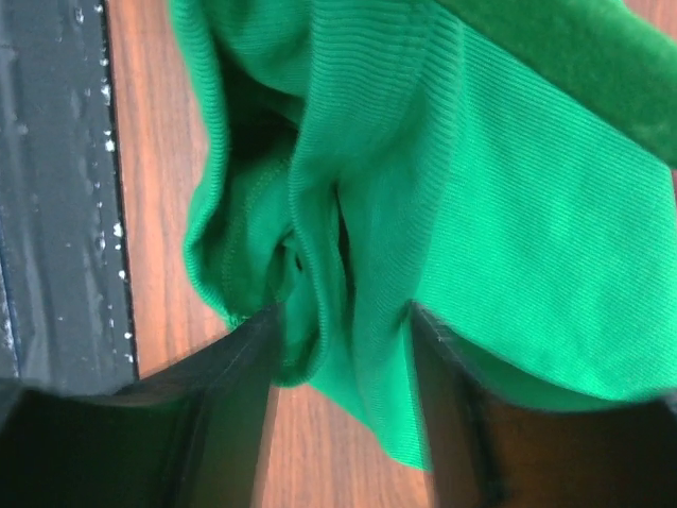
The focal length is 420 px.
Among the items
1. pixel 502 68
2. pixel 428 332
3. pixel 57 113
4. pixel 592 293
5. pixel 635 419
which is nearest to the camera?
pixel 635 419

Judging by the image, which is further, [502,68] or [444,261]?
[444,261]

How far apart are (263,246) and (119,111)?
98mm

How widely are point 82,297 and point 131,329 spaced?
0.098 ft

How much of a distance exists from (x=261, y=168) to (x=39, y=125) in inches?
4.53

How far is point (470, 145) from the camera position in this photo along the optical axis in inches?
6.27

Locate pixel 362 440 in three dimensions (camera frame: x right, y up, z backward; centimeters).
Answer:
(1.4, -10.9, -24.2)

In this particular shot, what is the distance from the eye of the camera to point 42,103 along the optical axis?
200mm

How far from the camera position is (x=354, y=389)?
20.4cm

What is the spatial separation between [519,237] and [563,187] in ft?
0.084

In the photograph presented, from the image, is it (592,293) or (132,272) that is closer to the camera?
(592,293)

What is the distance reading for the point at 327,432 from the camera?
24.0cm

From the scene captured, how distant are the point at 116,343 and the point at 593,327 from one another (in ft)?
0.778

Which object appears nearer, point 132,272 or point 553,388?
point 553,388

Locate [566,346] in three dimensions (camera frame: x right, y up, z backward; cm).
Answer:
(10.1, -4.1, -18.1)

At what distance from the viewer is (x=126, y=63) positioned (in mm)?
198

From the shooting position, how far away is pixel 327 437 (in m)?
0.241

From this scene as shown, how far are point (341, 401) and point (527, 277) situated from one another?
0.358 feet

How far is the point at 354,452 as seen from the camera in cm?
24.3

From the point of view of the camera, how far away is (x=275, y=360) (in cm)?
13.5

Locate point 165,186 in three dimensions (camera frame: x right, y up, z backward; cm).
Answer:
(-8.7, 3.4, -21.1)

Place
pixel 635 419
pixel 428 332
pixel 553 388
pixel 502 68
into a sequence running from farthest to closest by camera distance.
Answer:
pixel 502 68, pixel 428 332, pixel 553 388, pixel 635 419

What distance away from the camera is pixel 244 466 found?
9.3 centimetres
